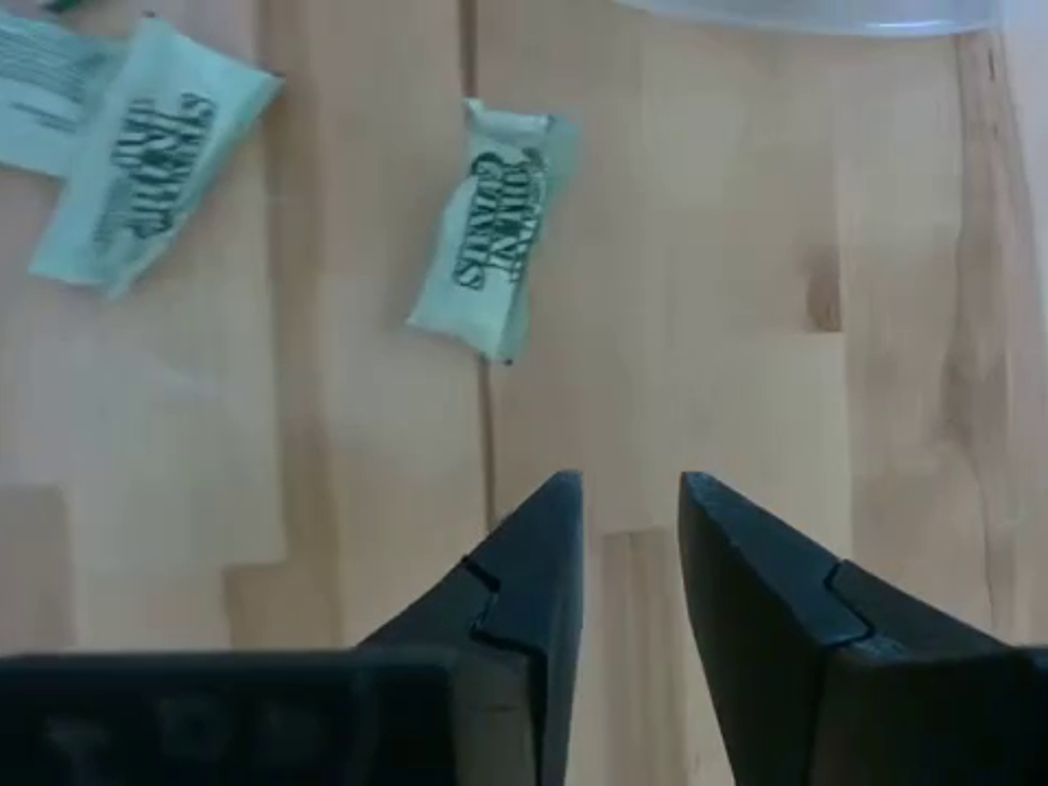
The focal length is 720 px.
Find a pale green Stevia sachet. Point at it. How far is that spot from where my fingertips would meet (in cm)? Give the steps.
Where the fingertips would meet: at (650, 511), depth ≈ 10.9 cm
Pale green Stevia sachet: at (474, 306), depth ≈ 14.9 cm
Ahead = object depth - fingertip depth = 14.9 - 10.9 = 4.0 cm
Right of the fingertips ≈ -3.3 cm
Down from the fingertips ≈ -3.6 cm
Distance = √(ahead² + right² + down²) = √(4.0² + (-3.3)² + (-3.6)²) = 6.3 cm
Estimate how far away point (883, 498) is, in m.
0.17
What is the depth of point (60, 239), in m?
0.14
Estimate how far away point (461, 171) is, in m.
0.16
